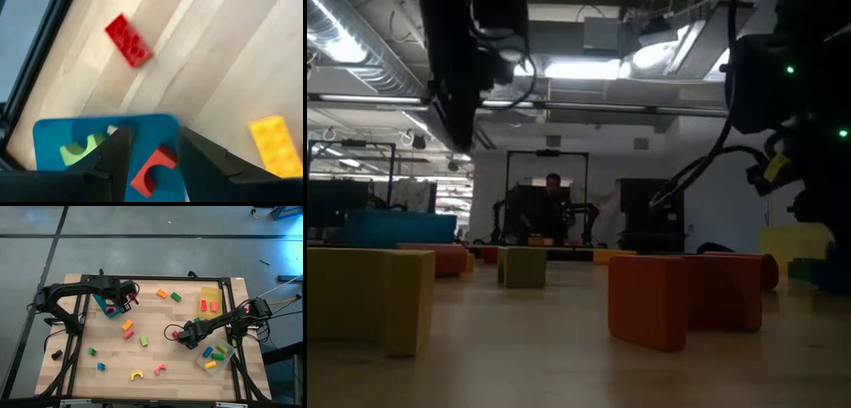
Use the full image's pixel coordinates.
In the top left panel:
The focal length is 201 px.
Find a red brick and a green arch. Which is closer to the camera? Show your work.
Red brick: pixel (128, 40), depth ≈ 25.7 cm
Green arch: pixel (78, 151), depth ≈ 28.6 cm
Comparison: 25.7 < 28.6
Closer to the camera: red brick
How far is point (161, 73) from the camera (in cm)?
26.4
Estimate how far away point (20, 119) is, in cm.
35.0
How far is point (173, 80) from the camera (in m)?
0.260
